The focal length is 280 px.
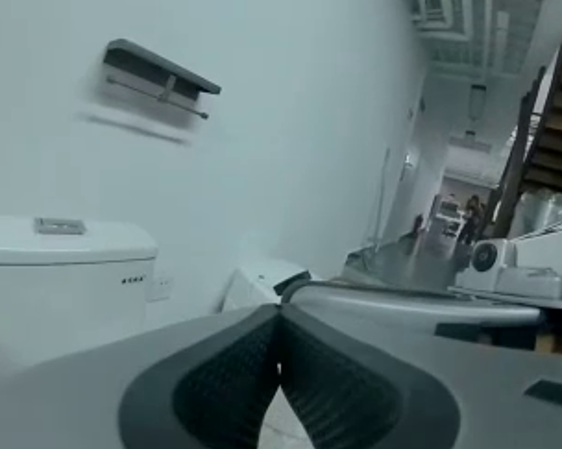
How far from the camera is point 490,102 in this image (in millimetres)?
2917

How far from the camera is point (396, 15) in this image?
161.4 centimetres

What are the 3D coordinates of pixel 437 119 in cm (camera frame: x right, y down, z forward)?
(233.2, -147.4, 361.9)

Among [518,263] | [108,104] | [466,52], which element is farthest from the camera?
[466,52]

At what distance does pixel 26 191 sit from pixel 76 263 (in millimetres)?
260

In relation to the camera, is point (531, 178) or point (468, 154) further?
point (468, 154)

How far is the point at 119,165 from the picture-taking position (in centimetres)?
61.5

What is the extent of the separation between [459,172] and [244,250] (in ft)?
12.392

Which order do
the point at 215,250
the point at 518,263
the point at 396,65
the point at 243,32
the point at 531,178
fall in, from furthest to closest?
1. the point at 531,178
2. the point at 396,65
3. the point at 215,250
4. the point at 243,32
5. the point at 518,263

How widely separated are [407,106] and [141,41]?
2542 millimetres

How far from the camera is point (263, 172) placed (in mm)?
1063

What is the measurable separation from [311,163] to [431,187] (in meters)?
3.564

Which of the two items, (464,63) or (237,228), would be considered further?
(464,63)

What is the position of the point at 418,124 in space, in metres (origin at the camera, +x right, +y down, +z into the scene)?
(1.664, -1.140, 2.998)

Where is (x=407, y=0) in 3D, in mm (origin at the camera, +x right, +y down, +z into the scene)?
(1082, -1792, 1725)

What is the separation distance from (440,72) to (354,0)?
2.547 metres

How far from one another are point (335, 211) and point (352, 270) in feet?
2.358

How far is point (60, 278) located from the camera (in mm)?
374

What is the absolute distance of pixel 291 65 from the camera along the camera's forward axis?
0.953m

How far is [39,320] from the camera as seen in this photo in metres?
0.365

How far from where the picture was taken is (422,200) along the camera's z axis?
4.253m

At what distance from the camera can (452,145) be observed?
354.9 centimetres
